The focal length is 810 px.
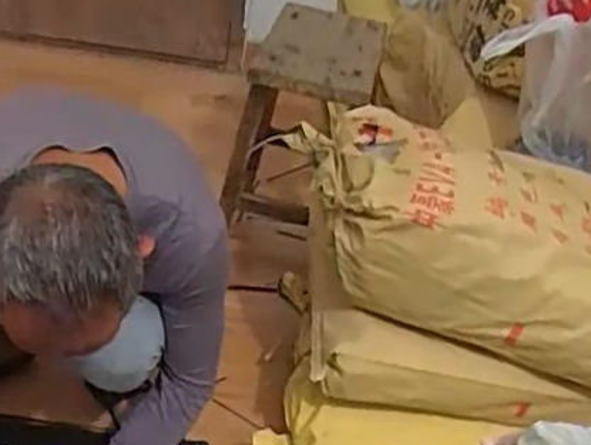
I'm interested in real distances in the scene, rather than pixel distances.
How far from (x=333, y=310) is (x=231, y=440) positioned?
314mm

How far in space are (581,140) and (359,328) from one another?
0.549 meters

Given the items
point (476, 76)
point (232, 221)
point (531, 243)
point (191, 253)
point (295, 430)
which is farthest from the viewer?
point (232, 221)

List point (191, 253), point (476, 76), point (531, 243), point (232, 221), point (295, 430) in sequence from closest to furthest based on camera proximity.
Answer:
point (191, 253) → point (531, 243) → point (295, 430) → point (476, 76) → point (232, 221)

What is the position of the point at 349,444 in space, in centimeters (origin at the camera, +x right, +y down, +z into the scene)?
(8.8, 36.1, 130.0)

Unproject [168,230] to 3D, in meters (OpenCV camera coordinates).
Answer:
(-0.158, 0.010, 1.006)

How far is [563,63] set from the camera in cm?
134.4

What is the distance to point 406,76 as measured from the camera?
2113mm

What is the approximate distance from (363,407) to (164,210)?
1.621 ft

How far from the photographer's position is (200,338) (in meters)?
1.114

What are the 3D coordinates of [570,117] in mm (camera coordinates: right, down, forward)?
(478, -181, 1417)

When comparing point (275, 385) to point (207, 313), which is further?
point (275, 385)

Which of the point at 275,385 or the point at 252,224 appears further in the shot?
the point at 252,224

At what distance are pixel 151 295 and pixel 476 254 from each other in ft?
1.509

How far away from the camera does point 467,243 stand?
3.774 ft

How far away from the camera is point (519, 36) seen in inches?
53.79

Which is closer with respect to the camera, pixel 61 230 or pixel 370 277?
pixel 61 230

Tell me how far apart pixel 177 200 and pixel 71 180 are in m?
0.221

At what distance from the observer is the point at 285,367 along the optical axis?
5.149 ft

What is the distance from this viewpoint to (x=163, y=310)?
1.078 metres

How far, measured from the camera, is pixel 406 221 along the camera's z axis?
114.3cm

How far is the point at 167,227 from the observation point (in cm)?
100.2

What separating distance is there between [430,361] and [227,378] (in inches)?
19.05
